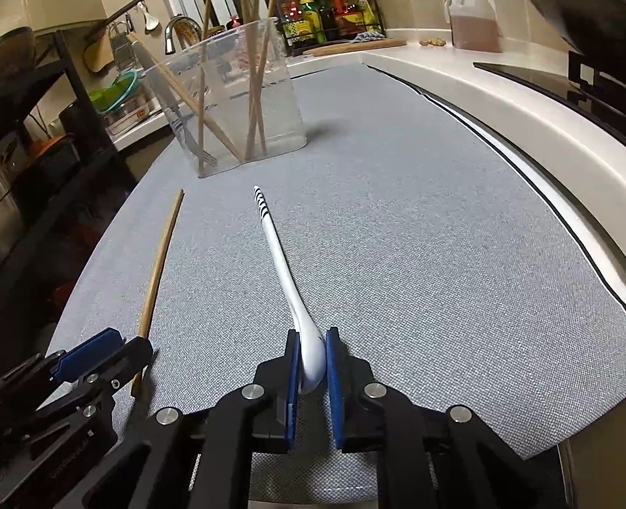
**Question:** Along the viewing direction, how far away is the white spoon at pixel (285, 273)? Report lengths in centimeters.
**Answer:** 16.0 centimeters

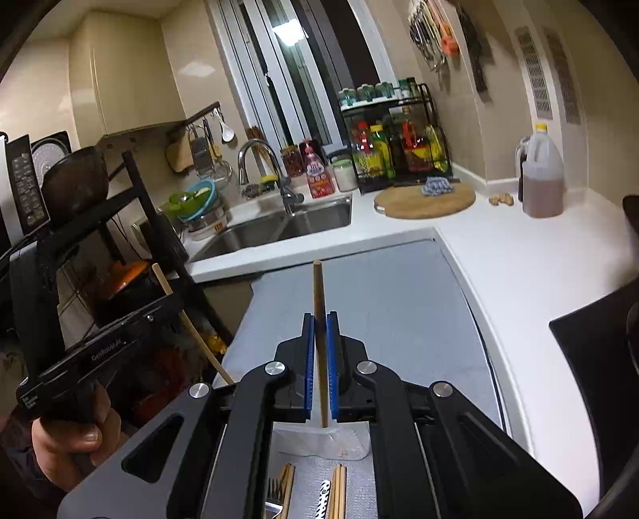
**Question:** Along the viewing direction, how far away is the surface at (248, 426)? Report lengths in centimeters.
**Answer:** 5.1 centimeters

